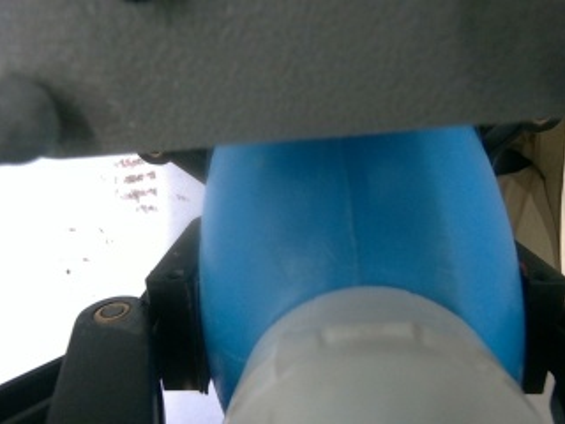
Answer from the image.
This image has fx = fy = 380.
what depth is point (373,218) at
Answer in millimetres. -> Roughly 64 millimetres.
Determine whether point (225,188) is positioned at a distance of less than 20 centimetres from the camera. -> yes
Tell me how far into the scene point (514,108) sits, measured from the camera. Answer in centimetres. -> Maybe 4.0 centimetres.
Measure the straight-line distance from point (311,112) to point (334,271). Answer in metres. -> ~0.030 metres
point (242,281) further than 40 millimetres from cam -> yes
